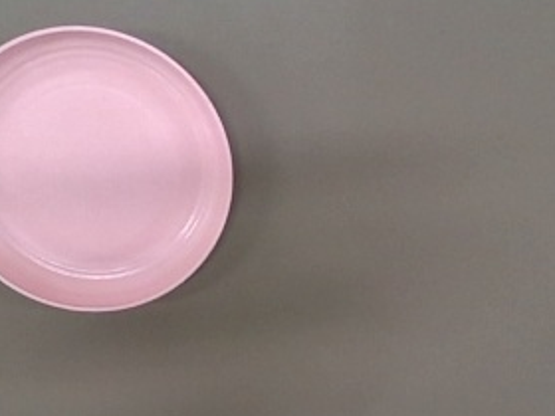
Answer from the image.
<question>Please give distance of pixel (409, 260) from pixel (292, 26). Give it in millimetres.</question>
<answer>About 191 mm.</answer>
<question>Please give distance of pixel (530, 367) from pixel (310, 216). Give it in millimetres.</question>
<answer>About 222 mm.</answer>
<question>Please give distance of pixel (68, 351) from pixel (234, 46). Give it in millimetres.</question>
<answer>About 260 mm.</answer>
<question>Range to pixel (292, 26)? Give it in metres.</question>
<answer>About 0.525 m.</answer>
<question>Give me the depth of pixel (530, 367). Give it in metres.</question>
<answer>About 0.613 m.</answer>
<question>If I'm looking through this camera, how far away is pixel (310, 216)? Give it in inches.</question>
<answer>About 22.2 in.</answer>
